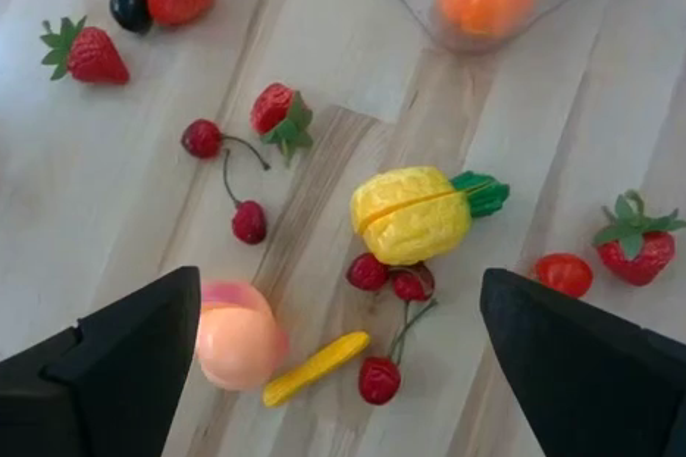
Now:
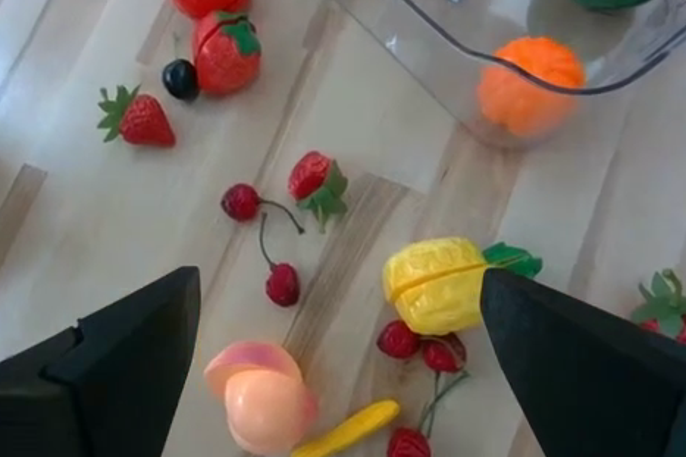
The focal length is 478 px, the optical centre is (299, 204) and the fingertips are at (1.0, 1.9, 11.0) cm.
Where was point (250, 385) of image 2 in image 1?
[219, 323]
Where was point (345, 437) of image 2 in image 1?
[317, 368]
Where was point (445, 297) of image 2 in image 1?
[413, 226]
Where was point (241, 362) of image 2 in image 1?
[210, 300]
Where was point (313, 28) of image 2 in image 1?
out of view
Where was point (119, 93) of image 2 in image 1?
[64, 26]
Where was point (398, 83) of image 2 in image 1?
[365, 4]
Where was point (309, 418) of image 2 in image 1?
[280, 352]
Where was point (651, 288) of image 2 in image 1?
[615, 211]
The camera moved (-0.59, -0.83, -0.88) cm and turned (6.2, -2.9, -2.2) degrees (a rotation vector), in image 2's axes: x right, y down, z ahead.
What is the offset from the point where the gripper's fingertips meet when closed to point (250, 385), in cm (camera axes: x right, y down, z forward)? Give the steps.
In image 1: (219, 323)
Lens distortion: small
With the camera's turn undone = (219, 323) rotated by (-6.2, 2.9, 2.2) degrees = (236, 376)
Parallax in x = 236 - 250 = -14 px
Pixels from centre = 236 - 299 = -63 px
Depth = (focal length · move right - pixels from centre · move ahead) / parallax = (478 · (-0.59) - (-63) · (-0.88)) / (-14) = (-282.02 - 55.44) / (-14) = -337.46 / (-14) = 24.1 cm
Right of the camera = (x - centre x) · depth / focal length = (250 - 299) · 24.1 / 478 = -2.5 cm
Down from the camera = (y - centre y) · depth / focal length = (385 - 204) · 24.1 / 478 = 9.1 cm
From the fingertips = (right, down, depth) - fingertips = (-2.5, 9.1, 24.1) - (1.0, 1.9, 11.0) = (-3.5, 7.2, 13.1) cm
Between the fingers? no
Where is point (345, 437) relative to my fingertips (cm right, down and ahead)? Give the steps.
In image 1: (317, 368)
Lens distortion: small
With the camera's turn undone = (317, 368) rotated by (-6.2, 2.9, 2.2) degrees = (335, 430)
Parallax in x = 335 - 345 = -10 px
Pixels from centre = 335 - 299 = 36 px
Depth = (focal length · move right - pixels from centre · move ahead) / parallax = (478 · (-0.59) - 36 · (-0.88)) / (-10) = (-282.02 - (-31.68)) / (-10) = -250.34 / (-10) = 25.0 cm
Right of the camera = (x - centre x) · depth / focal length = (345 - 299) · 25.0 / 478 = 2.4 cm
Down from the camera = (y - centre y) · depth / focal length = (437 - 204) · 25.0 / 478 = 12.2 cm
From the fingertips = (right, down, depth) - fingertips = (2.4, 12.2, 25.0) - (1.0, 1.9, 11.0) = (1.4, 10.3, 14.0) cm
Between the fingers? no
